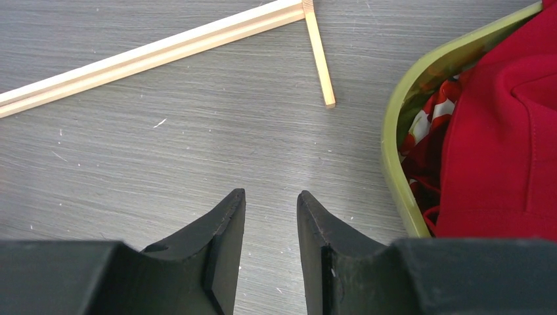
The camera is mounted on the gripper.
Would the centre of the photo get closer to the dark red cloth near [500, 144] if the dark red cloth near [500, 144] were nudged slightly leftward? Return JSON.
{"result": "yes"}
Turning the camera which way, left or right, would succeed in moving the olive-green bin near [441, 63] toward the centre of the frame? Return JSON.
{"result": "right"}
